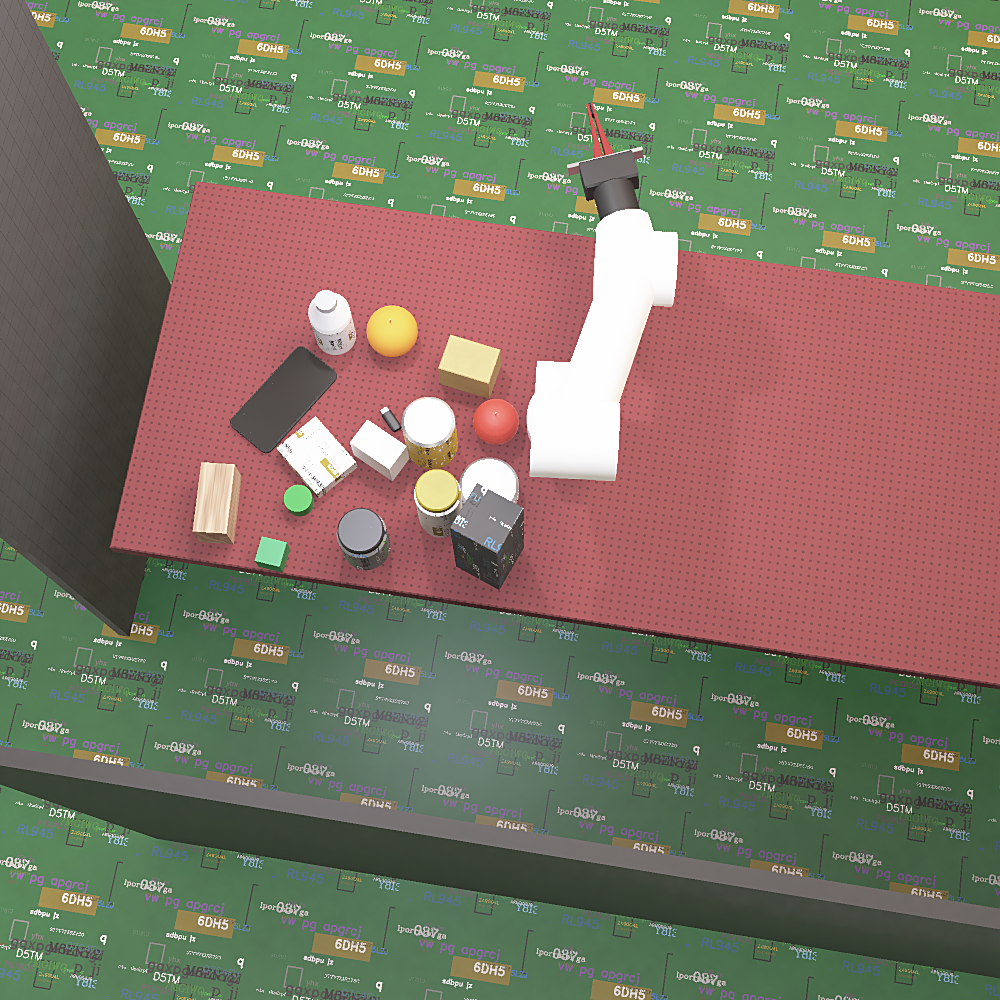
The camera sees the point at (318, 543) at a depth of 2.3 m.
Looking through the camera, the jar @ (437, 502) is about 2.2 m away.
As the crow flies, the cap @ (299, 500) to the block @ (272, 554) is 0.1 m.
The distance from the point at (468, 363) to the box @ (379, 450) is 0.2 m.
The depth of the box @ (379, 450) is 2.3 m.
